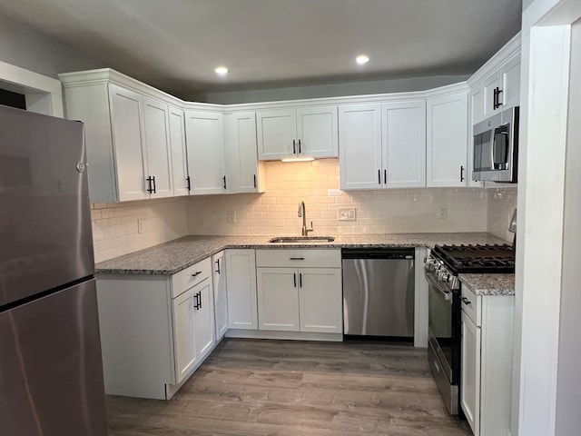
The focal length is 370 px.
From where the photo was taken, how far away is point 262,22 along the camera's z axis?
234cm

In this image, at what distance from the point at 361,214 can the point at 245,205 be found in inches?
50.1

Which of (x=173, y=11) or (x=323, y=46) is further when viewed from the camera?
(x=323, y=46)

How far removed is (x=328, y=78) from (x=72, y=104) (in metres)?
2.22

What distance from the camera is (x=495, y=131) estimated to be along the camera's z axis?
85.1 inches

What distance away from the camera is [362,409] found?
97.7 inches

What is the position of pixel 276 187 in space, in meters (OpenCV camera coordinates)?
(-0.15, -0.33, 4.04)

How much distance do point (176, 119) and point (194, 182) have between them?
1.98 feet

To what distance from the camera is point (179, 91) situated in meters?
3.96

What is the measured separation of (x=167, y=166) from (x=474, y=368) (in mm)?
2715

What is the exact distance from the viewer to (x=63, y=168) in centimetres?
149

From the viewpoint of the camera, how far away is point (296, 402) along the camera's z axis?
258 cm

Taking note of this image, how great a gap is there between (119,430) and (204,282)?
116 cm

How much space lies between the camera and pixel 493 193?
11.6 ft

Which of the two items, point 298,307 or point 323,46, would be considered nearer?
point 323,46

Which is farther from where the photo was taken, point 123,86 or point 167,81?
point 167,81

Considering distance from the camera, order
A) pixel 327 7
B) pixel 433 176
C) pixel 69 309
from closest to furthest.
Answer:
pixel 69 309
pixel 327 7
pixel 433 176

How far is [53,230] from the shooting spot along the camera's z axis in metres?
1.44

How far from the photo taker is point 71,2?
204cm

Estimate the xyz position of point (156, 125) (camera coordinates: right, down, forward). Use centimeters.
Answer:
(-111, -76, 309)

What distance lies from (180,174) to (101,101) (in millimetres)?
1012

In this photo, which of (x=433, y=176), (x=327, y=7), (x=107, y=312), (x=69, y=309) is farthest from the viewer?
(x=433, y=176)

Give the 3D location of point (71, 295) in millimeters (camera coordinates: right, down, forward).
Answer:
(-900, 319, 1530)
